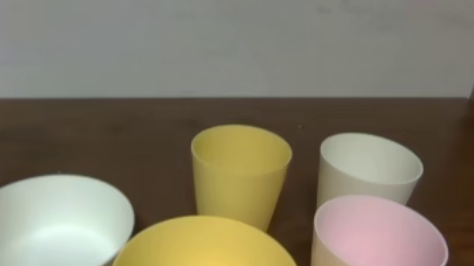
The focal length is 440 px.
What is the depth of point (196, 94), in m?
0.63
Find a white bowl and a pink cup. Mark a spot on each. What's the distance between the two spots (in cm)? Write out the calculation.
White bowl: pixel (44, 232), depth ≈ 35.7 cm
Pink cup: pixel (377, 239), depth ≈ 30.7 cm
Gap in the image plane ≈ 25.0 cm
Depth gap = 35.7 − 30.7 = 5.0 cm
Distance = √(gap in the image plane² + depth gap²) = √(25.0² + 5.0²) = 25.5 cm
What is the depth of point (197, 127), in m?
0.55
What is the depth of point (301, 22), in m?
0.61
